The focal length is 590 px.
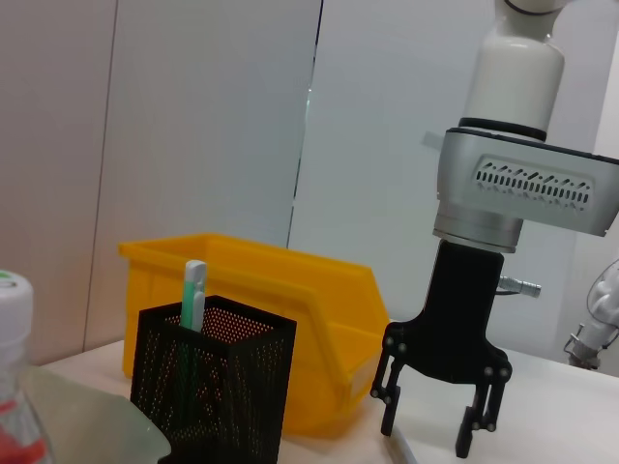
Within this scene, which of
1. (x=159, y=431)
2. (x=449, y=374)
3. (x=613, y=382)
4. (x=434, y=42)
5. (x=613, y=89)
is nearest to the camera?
(x=159, y=431)

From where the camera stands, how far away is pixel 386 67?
837 mm

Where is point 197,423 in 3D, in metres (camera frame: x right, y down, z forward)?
(-0.060, 0.108, 0.337)

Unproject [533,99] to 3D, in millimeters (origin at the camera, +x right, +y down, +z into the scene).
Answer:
(148, -87, 382)

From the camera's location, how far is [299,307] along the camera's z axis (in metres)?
0.44

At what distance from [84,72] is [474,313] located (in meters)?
0.38

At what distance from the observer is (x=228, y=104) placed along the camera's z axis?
706 mm

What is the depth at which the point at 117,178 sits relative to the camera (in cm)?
56.6

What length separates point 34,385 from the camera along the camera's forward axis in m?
0.37

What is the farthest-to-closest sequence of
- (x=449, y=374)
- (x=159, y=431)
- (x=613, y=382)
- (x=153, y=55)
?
(x=613, y=382)
(x=153, y=55)
(x=449, y=374)
(x=159, y=431)

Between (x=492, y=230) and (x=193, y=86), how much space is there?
387 millimetres

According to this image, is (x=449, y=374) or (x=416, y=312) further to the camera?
(x=416, y=312)

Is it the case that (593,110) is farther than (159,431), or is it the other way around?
(593,110)

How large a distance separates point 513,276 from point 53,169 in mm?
584

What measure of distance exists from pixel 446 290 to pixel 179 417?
0.631 feet

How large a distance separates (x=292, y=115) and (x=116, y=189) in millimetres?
352

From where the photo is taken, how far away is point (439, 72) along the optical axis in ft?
2.66

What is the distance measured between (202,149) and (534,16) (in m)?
0.40

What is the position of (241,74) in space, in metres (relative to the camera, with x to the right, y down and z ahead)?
(-0.075, -0.195, 0.720)

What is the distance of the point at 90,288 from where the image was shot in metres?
0.56

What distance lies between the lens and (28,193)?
0.48 metres

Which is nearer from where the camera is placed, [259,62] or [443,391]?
[443,391]

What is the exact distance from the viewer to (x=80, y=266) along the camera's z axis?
546 mm
